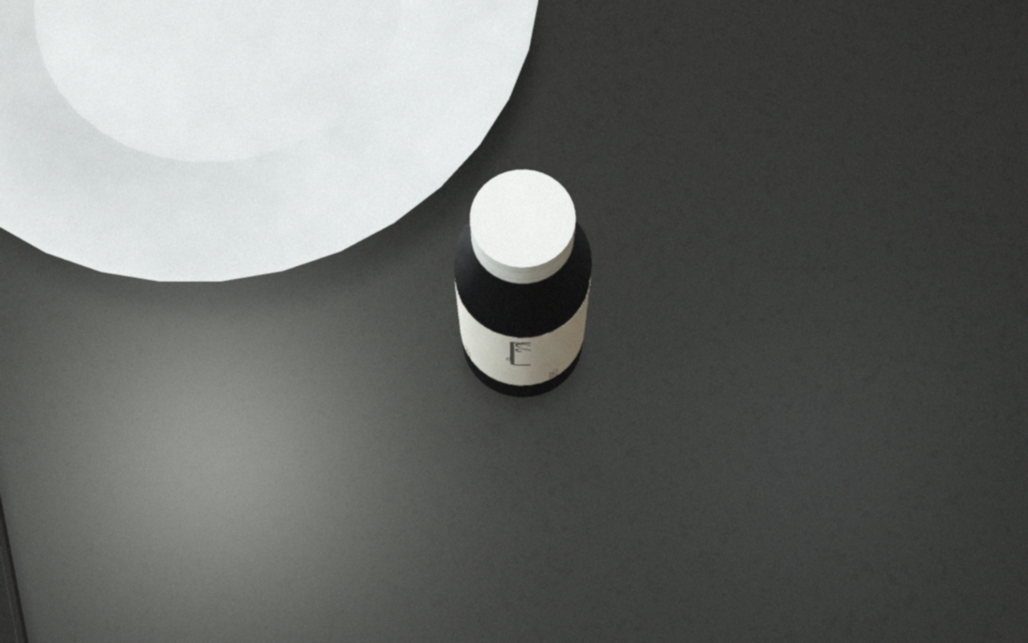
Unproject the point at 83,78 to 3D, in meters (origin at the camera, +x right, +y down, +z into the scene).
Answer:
(-0.160, -0.090, 0.573)

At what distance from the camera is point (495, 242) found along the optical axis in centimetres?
43.7

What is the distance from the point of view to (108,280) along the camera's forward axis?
0.551m

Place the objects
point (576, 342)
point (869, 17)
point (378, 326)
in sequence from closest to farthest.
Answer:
point (576, 342) < point (378, 326) < point (869, 17)

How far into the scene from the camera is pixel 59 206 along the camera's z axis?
546mm

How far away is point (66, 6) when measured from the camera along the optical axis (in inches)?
22.96

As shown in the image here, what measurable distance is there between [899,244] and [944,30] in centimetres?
9.0

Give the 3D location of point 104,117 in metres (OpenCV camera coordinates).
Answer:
(-0.150, -0.075, 0.568)

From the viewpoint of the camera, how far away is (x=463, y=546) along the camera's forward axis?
520 millimetres

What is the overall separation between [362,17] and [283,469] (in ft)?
0.571

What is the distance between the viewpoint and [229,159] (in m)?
0.562

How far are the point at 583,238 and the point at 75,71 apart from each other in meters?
0.222

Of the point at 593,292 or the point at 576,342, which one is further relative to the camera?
the point at 593,292

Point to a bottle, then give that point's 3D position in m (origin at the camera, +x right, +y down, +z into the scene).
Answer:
(522, 284), at (0.002, -0.011, 0.450)

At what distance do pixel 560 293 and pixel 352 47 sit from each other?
168 mm

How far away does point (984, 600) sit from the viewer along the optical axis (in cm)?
51.3

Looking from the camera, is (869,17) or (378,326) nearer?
(378,326)

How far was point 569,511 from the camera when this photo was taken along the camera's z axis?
1.717 ft
